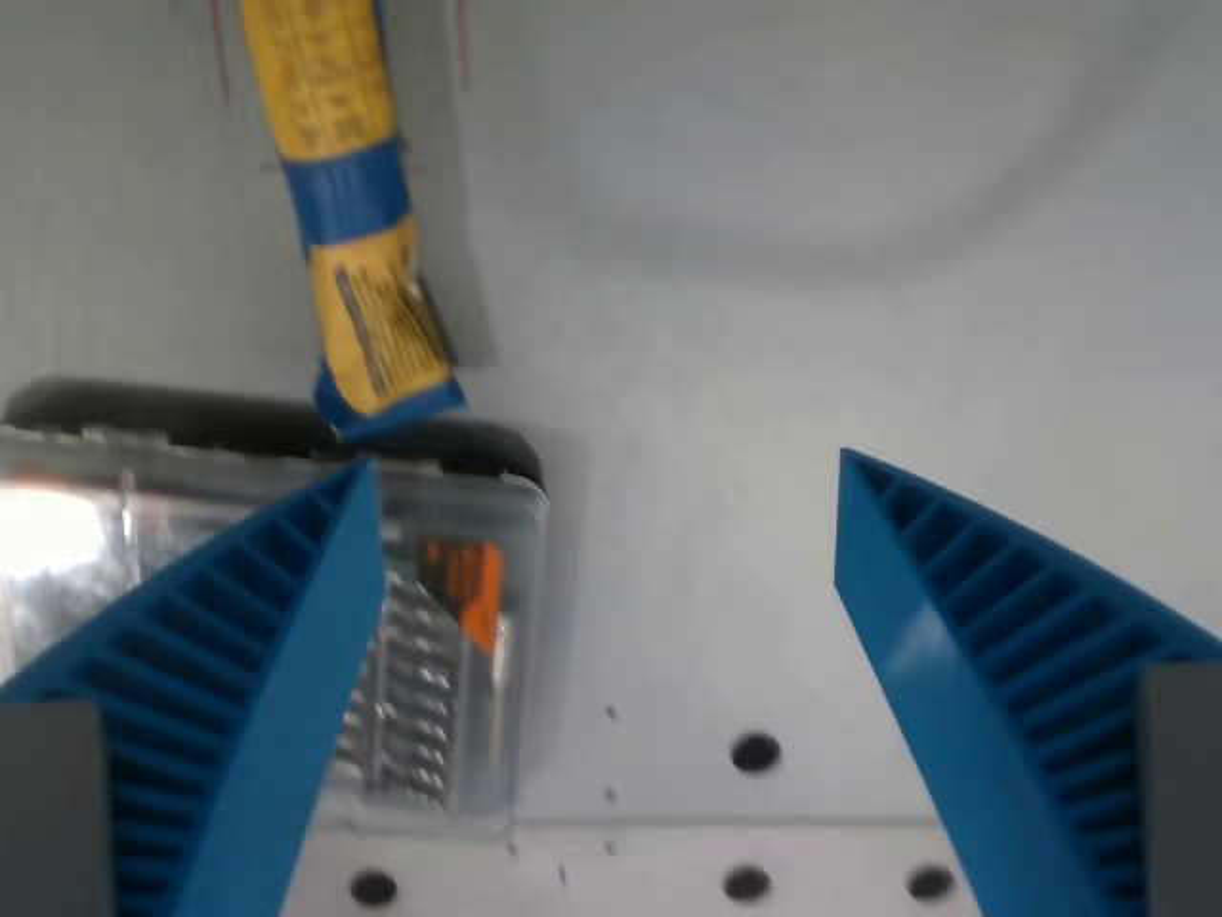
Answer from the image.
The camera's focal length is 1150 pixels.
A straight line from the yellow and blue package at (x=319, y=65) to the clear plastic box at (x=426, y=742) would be 0.212 meters long.
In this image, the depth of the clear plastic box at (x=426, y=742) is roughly 0.380 meters.
